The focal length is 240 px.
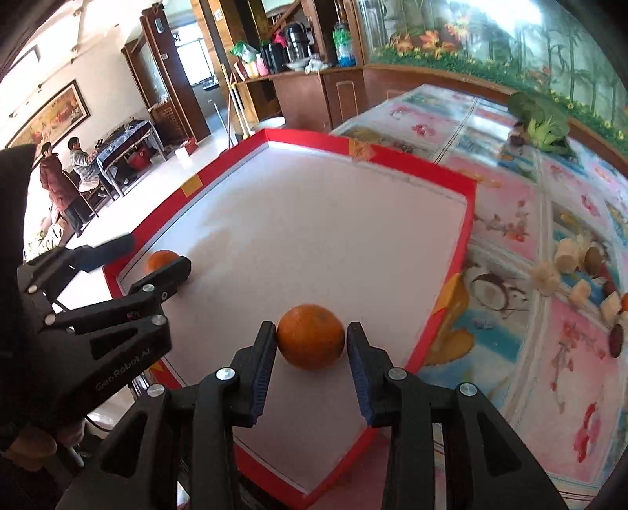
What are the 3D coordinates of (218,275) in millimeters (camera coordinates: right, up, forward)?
(-68, -7, 169)

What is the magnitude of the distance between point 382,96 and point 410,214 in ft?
4.249

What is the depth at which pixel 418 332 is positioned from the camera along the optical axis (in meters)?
0.123

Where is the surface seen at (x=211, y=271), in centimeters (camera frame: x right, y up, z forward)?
(-7.5, -0.5, 17.3)

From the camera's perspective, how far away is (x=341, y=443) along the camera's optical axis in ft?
0.312

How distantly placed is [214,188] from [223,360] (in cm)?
18.8

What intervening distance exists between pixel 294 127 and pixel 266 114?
46.7 cm

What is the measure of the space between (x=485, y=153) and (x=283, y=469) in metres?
0.376

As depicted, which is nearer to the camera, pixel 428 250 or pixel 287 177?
pixel 428 250

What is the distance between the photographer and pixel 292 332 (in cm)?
10.6

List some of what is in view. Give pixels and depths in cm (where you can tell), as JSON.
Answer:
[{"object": "tray floor", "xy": [314, 235], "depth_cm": 17.7}, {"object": "patterned tablecloth", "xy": [550, 204]}]

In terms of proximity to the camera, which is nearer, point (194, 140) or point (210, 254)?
point (210, 254)

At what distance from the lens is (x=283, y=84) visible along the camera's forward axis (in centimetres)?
119.2

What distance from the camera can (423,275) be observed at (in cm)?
14.4

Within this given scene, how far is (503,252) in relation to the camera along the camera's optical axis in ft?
0.476

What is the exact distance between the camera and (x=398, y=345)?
0.121 metres

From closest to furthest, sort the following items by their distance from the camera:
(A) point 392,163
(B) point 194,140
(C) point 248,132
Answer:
(A) point 392,163
(C) point 248,132
(B) point 194,140

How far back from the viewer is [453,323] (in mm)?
126
